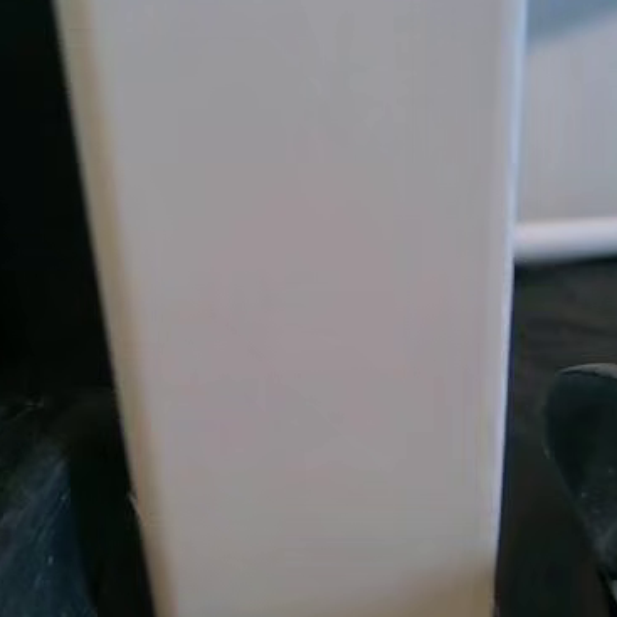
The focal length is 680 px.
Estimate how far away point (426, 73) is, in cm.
6.0
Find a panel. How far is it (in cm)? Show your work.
Position in the image: (303, 286)
Edge pixels: (111, 351), (506, 351)
Apparent size = 506 - 111 = 395 px
Actual size ≈ 3.9 cm
Distance = focal length * actual size / apparent size = 680 * 3.9 / 395 = 6.7 cm
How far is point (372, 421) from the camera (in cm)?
6.8
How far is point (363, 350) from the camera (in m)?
0.067
